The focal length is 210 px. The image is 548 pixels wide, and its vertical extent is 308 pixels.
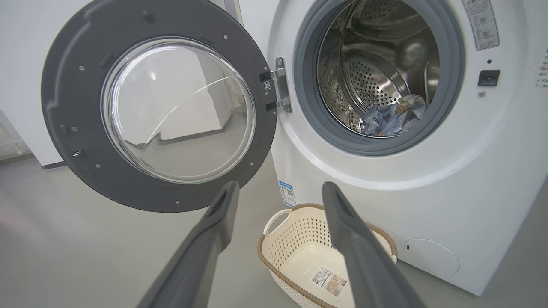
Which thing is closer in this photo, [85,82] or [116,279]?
[85,82]

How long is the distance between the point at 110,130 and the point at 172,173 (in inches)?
5.35

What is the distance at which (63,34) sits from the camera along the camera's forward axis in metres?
0.31

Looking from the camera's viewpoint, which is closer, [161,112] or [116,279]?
[161,112]

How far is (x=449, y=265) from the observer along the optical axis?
1.370ft

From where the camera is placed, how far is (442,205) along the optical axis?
379 mm

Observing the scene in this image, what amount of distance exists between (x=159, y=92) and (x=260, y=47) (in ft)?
0.86

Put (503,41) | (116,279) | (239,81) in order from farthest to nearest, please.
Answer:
(116,279), (239,81), (503,41)

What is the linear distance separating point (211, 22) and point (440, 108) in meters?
0.43

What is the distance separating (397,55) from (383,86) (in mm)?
92

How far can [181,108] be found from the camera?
1.345 ft

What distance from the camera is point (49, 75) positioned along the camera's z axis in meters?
0.32

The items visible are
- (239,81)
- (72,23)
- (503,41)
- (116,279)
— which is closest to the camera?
(503,41)

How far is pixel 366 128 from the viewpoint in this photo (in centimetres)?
53.8

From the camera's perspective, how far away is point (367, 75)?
0.67 m

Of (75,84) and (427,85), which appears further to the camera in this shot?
(427,85)

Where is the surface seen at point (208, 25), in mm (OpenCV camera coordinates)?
(-124, -249, 400)

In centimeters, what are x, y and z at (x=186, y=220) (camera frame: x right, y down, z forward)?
(-33.5, 25.9, 82.0)

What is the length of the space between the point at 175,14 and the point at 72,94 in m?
0.22

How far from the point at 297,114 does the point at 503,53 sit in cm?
37.8

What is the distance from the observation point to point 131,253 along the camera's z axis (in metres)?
0.71

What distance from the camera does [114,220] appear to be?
35.54 inches

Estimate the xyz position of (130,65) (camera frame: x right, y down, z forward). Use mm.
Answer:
(-245, -154, 356)
